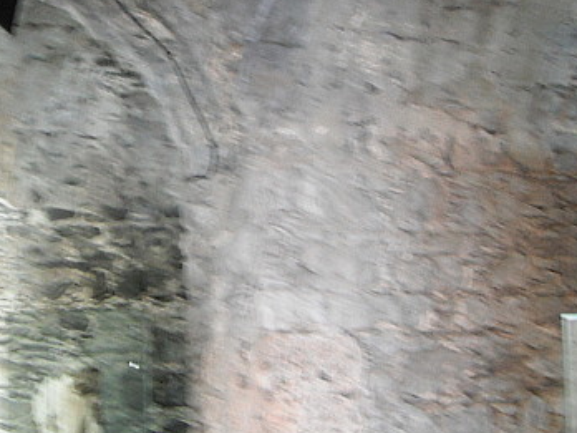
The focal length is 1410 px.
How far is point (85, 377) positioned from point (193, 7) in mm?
2646

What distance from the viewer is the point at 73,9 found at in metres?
5.80

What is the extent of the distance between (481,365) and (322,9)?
1406 millimetres

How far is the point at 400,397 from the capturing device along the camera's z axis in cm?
499

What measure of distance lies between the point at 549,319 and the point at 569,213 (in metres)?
0.42

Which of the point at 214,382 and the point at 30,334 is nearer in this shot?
the point at 214,382

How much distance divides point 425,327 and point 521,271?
0.49m

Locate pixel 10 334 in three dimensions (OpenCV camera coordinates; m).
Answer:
(-1.47, 0.62, 7.35)

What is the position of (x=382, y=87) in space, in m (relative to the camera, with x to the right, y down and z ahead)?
(0.33, -0.46, 5.04)

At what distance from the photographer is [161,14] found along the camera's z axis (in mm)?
5219

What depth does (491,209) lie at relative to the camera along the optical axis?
5.25m

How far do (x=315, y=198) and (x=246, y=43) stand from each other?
593 millimetres

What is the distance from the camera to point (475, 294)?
519 centimetres

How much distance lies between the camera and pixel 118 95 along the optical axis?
721 centimetres

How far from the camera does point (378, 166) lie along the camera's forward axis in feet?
16.5

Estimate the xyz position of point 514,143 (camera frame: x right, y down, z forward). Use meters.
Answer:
(0.84, -0.27, 5.35)

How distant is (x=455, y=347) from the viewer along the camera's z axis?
5.11 metres

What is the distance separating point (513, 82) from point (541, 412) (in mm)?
1228

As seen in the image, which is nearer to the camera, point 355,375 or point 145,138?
point 355,375

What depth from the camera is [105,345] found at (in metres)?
7.63
